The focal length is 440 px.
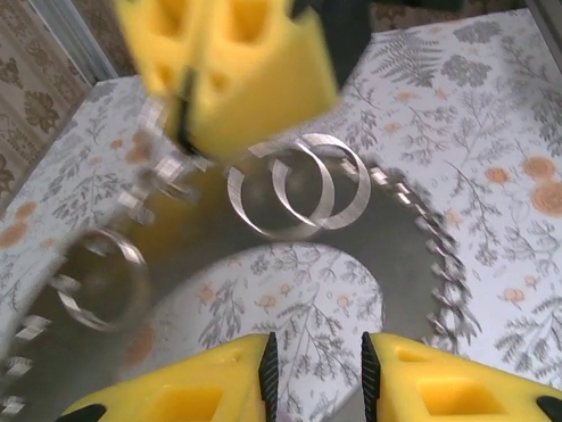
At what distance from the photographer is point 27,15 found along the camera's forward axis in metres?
0.71

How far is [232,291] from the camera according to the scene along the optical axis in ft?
1.36

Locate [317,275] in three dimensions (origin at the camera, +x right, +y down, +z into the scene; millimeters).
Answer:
(33, 58, 399)

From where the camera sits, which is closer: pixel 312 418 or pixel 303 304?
pixel 312 418

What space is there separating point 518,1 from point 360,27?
662 millimetres

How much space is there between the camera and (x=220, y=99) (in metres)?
0.10

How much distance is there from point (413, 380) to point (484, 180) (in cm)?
38.8

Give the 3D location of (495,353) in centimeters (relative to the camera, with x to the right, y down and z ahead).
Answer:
(15.4, 10.2, 31.2)

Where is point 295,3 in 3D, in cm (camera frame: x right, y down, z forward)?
(0.3, -4.3, 8.9)

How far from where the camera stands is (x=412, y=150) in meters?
0.47

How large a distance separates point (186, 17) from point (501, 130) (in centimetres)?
42.8

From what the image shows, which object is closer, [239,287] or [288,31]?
[288,31]

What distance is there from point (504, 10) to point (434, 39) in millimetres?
154

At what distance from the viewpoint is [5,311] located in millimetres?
486

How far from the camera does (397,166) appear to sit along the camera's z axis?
17.94 inches

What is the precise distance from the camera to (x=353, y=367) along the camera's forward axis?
33.7 centimetres

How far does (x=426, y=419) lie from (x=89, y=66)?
88.7cm

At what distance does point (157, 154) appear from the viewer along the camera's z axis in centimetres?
59.5

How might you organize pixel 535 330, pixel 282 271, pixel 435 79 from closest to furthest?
pixel 535 330, pixel 282 271, pixel 435 79

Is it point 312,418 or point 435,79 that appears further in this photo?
point 435,79

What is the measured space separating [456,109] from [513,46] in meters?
0.14

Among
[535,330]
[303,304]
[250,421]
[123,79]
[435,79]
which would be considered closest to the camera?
[250,421]

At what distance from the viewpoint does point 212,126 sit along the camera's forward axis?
9.9 centimetres
